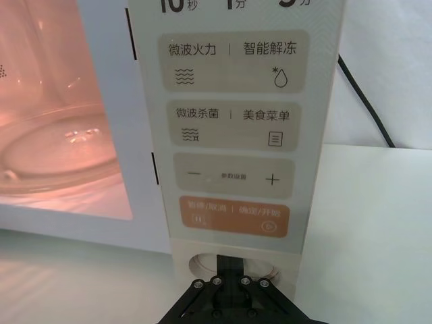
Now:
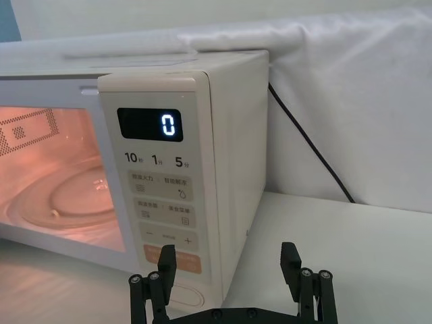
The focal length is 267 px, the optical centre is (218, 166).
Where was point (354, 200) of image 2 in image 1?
[393, 144]
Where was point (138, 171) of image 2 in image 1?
[185, 36]
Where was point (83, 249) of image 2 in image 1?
[62, 221]
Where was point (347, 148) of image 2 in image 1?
[397, 77]
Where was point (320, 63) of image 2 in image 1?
out of view
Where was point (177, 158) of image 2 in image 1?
out of view
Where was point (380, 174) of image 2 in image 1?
out of view
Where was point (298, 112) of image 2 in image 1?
hidden
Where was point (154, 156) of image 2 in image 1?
out of view
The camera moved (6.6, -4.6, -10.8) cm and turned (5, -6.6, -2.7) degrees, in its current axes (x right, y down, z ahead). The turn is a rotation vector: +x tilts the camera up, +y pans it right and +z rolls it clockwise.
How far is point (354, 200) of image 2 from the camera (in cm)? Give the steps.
Same point in image 1: (393, 144)
Lens distortion: small
With the camera's turn undone = (393, 144) rotated by (-5, 6.6, 2.7) degrees = (441, 176)
Disparity in x = 441 − 354 = 87 px
Pixels from centre = 441 − 218 = 223 px
Depth = (focal length × move right − pixels from centre × move ahead) ÷ disparity = (267 × 6.6 − 223 × (-10.8)) ÷ 87 = (1762.2 − (-2408.4)) ÷ 87 = 4170.6 ÷ 87 = 47.9 cm
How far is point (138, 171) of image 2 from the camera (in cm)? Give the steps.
Same point in image 1: (185, 36)
Lens distortion: small
With the camera's turn undone = (185, 36) rotated by (-5, 6.6, 2.7) degrees = (222, 64)
Disparity in y = 64 − 171 = -107 px
Pixels from centre = 64 − 166 = -102 px
Depth = (focal length × move down − pixels from centre × move ahead) ÷ disparity = (267 × (-4.6) − (-102) × (-10.8)) ÷ (-107) = (-1228.2 − 1101.6) ÷ (-107) = -2329.8 ÷ (-107) = 21.8 cm
